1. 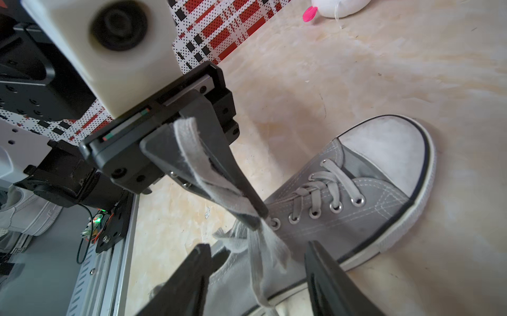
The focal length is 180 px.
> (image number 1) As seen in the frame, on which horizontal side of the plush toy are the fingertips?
left
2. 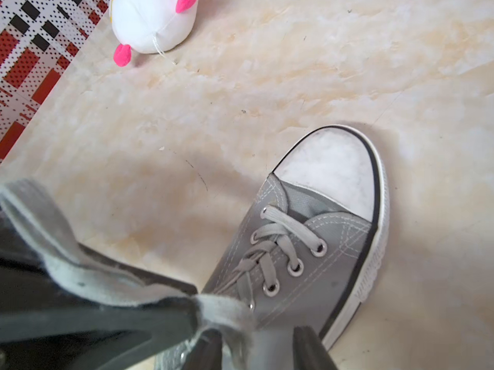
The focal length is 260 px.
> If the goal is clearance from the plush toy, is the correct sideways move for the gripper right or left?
right
